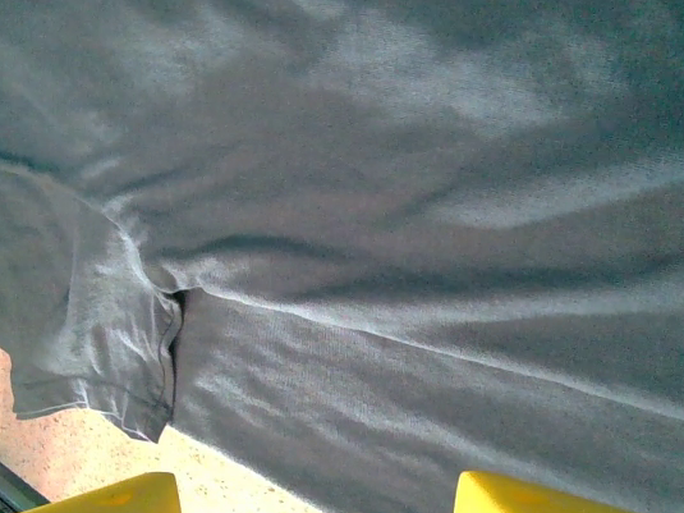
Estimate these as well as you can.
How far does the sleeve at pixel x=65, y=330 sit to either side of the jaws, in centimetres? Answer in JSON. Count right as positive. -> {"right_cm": -16.6}
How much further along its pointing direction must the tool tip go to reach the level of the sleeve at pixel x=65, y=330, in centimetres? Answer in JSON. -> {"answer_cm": 22.6}
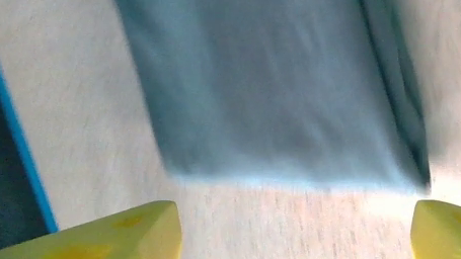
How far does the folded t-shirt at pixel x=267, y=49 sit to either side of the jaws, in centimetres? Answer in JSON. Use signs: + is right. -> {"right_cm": -1.5}
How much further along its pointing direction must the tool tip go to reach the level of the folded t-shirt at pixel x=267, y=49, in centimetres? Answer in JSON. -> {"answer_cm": 15.4}
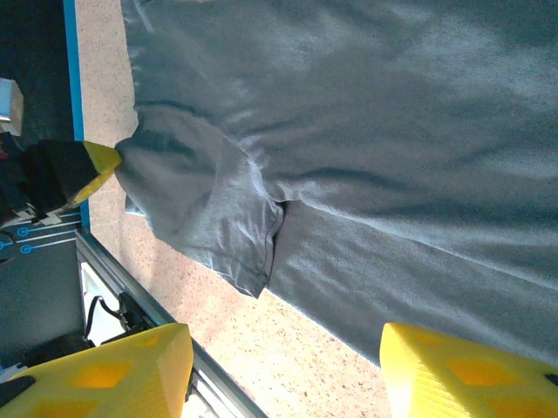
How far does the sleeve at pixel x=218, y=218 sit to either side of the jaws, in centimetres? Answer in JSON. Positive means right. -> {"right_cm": -6.4}
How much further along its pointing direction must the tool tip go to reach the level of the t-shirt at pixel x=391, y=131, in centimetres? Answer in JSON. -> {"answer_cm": 13.7}
